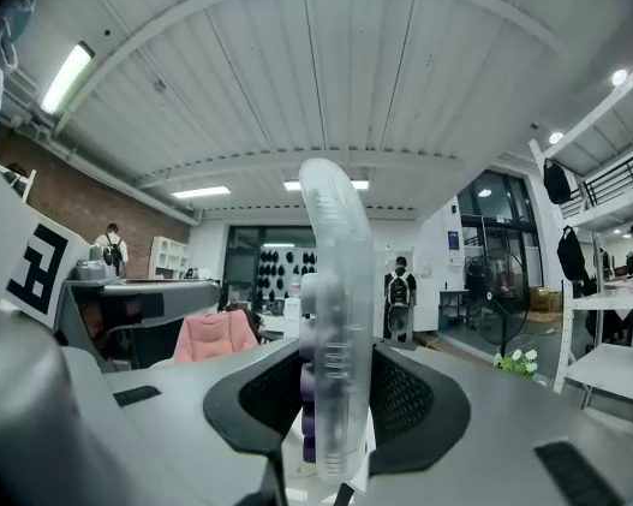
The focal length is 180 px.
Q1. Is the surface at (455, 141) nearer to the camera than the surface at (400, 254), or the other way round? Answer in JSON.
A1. {"value": "surface at (455, 141)"}

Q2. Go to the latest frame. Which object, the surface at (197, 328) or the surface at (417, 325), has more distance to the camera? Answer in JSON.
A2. {"value": "surface at (417, 325)"}

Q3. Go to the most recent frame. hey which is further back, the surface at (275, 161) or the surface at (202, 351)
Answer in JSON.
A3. {"value": "surface at (275, 161)"}

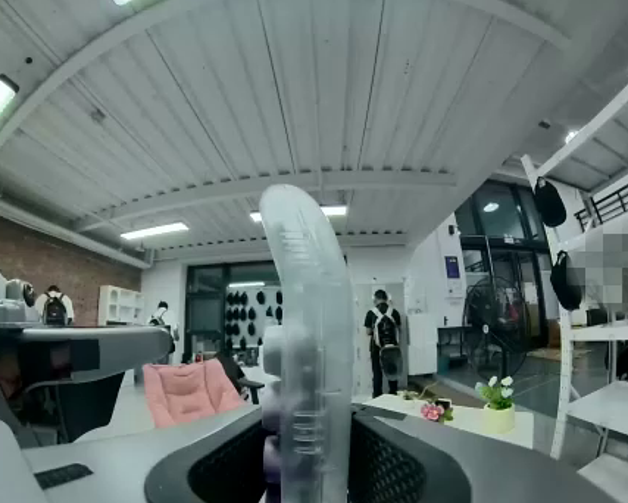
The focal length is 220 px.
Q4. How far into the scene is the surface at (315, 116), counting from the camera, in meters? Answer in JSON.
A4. {"value_m": 1.88}

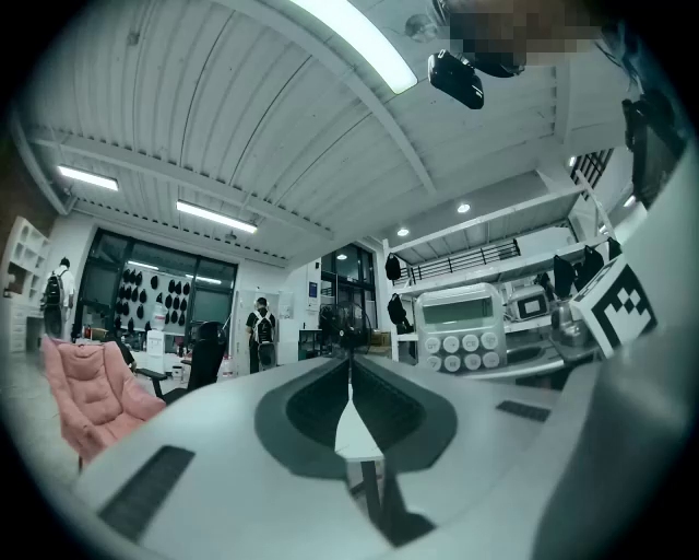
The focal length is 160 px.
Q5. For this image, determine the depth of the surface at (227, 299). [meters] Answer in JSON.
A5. {"value_m": 3.32}

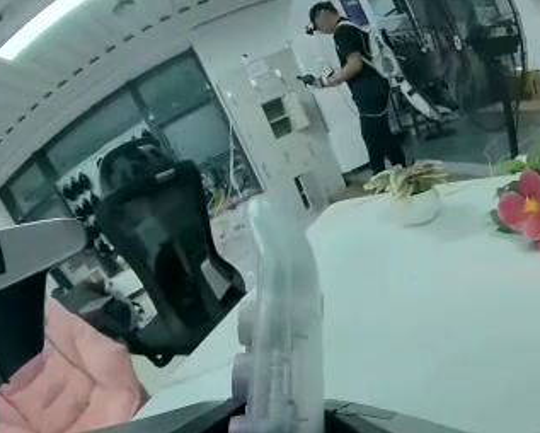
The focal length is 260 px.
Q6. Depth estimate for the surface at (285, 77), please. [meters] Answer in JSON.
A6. {"value_m": 2.80}

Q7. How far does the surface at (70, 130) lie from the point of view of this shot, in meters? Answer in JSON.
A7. {"value_m": 3.14}

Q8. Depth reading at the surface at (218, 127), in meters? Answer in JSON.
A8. {"value_m": 3.47}

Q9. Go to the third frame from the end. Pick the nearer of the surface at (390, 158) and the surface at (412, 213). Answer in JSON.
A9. {"value": "surface at (390, 158)"}

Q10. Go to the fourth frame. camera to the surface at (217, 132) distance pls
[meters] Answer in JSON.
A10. {"value_m": 3.47}

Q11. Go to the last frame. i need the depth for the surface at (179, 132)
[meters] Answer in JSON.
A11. {"value_m": 3.41}

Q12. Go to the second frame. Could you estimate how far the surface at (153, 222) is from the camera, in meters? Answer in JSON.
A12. {"value_m": 3.37}

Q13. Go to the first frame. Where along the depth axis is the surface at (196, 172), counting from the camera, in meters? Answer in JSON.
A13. {"value_m": 2.50}

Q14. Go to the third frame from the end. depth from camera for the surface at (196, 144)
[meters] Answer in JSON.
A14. {"value_m": 2.07}

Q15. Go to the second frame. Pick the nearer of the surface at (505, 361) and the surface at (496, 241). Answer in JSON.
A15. {"value": "surface at (505, 361)"}

